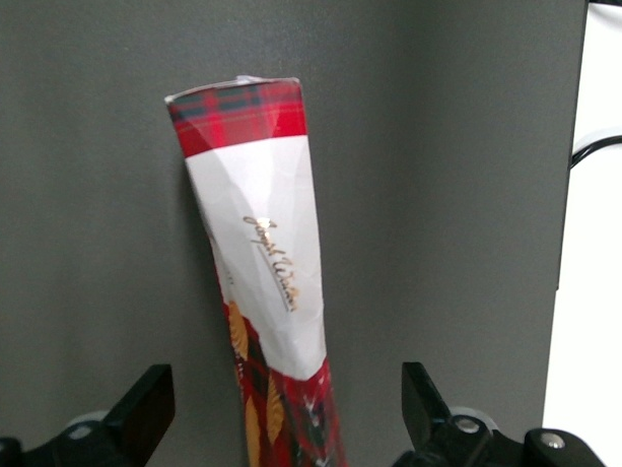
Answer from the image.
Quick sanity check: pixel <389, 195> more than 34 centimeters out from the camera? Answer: No
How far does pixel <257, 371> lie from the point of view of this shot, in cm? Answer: 18.4 centimeters
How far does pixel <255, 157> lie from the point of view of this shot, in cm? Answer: 11.6 centimeters
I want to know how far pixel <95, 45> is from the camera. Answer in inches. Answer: 7.9 inches
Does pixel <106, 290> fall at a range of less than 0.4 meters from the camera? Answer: Yes
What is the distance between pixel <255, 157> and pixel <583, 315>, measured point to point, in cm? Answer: 28.1 centimeters
